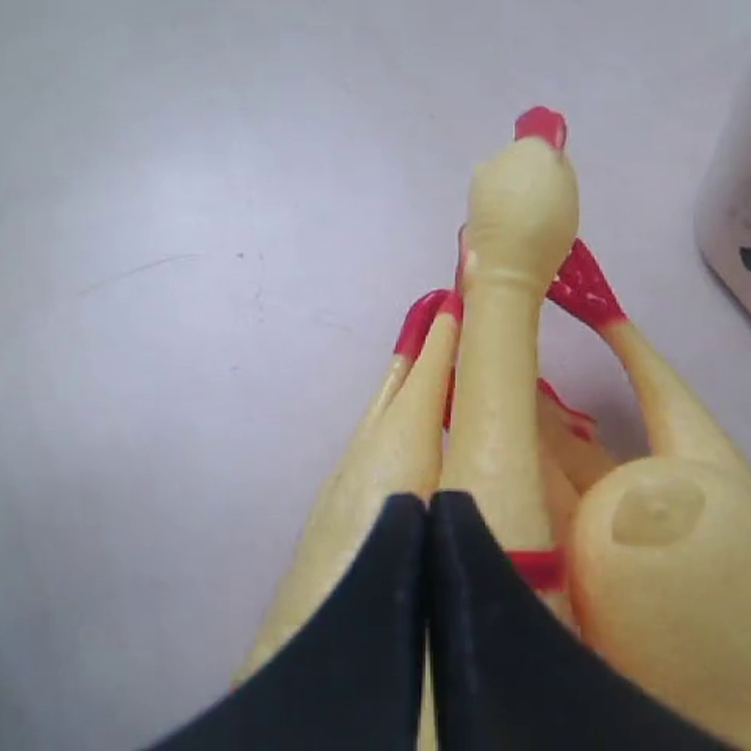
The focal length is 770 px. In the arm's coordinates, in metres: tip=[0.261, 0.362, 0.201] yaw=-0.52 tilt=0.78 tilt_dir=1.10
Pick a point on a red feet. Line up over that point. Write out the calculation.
Red feet: at (581, 290)
Going straight down, the gripper lands at: (438, 634)
Offset right in the image ~ 0.059 m
Offset up in the image ~ 0.128 m
Image right, in the arm's axes = (cos(yaw), sin(yaw)) = (cos(-0.52), sin(-0.52)) = (0.868, -0.497)
Image up, in the arm's axes = (-sin(yaw), cos(yaw)) = (0.497, 0.868)
Move = offset right * image right + offset up * image up = 0.059 * (0.868, -0.497) + 0.128 * (0.497, 0.868) = (0.115, 0.082) m
Goal = tip + move = (0.261, 0.362) + (0.115, 0.082) = (0.376, 0.444) m
Length of the move = sqrt(0.115**2 + 0.082**2) = 0.141 m
Lined up already (within 0.02 m)? 0.141 >= 0.02, so no
